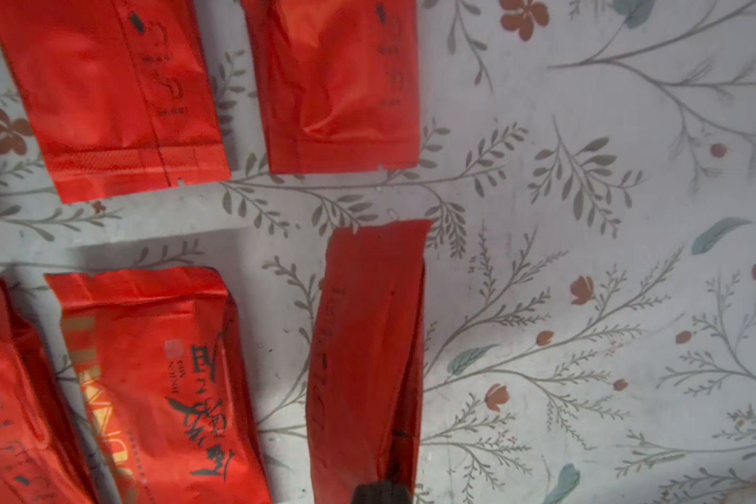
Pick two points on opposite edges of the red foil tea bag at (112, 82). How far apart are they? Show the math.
True size ≈ 5.4 cm
Endpoints: (24, 102), (204, 62)
Size in pixels = √((204 - 24)² + (102 - 62)²) = 184 px
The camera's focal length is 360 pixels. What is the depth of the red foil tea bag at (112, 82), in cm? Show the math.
Depth = focal length · true size / size in pixels = 360 · 5.4 / 184 = 10.6 cm
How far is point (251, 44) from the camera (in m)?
0.118
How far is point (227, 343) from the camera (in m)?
0.128
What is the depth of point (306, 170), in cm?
11.9
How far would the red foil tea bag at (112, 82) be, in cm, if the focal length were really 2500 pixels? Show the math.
Depth = focal length · true size / size in pixels = 2500 · 5.4 / 184 = 73.4 cm
